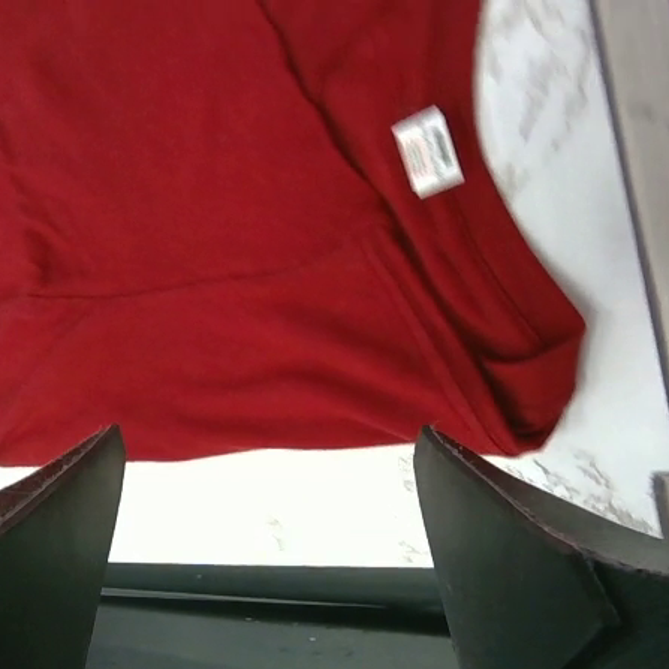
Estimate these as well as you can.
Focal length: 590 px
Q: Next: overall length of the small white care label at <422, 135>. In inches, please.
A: 1.2 in
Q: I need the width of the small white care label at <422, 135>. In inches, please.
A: 0.8 in
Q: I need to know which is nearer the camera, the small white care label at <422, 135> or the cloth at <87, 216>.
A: the small white care label
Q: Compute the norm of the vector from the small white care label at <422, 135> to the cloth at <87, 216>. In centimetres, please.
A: 19.0 cm
